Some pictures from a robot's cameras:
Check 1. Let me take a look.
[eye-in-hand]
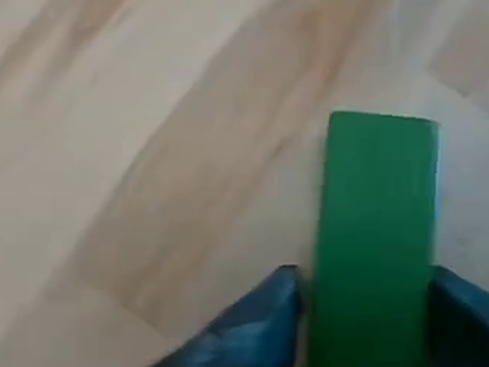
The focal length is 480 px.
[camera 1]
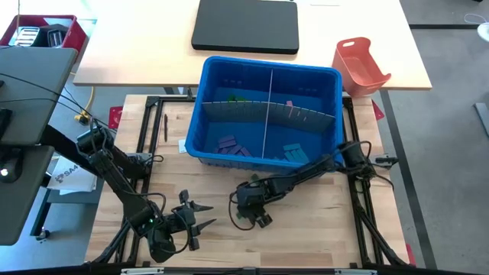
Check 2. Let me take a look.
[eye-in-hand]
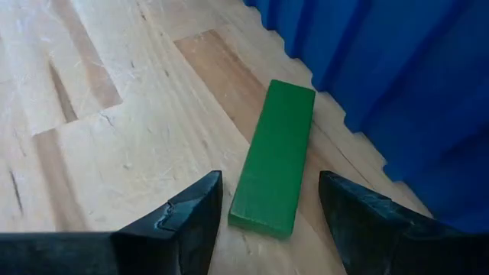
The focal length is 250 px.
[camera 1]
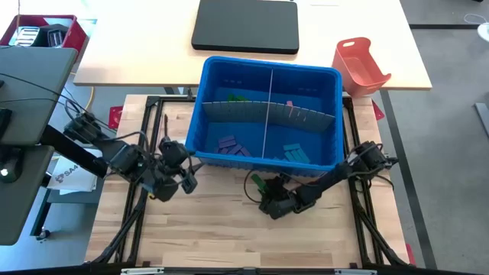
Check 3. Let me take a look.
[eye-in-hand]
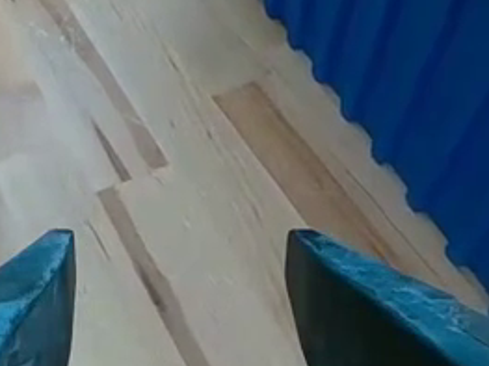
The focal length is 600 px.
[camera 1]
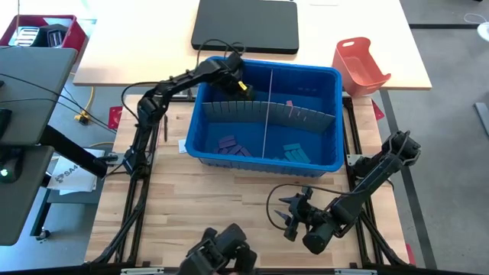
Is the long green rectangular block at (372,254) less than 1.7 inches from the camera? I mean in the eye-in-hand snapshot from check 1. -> no
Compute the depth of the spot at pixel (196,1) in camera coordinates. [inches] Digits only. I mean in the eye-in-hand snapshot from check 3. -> 15.8
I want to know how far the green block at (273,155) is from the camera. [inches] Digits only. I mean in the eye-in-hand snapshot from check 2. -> 4.2
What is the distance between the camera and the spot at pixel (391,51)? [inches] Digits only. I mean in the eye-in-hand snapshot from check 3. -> 11.5
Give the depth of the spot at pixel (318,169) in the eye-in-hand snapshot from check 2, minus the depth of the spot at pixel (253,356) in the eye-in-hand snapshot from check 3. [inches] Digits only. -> -5.7
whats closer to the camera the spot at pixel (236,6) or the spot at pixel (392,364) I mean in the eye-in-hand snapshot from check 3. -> spot at pixel (392,364)
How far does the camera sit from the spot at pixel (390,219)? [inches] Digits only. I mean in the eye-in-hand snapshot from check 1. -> 3.6
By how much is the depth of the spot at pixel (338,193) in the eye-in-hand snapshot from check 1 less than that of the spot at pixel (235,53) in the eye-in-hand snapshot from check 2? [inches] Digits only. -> 2.6
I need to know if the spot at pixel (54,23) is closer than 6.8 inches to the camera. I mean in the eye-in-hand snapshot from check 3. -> no
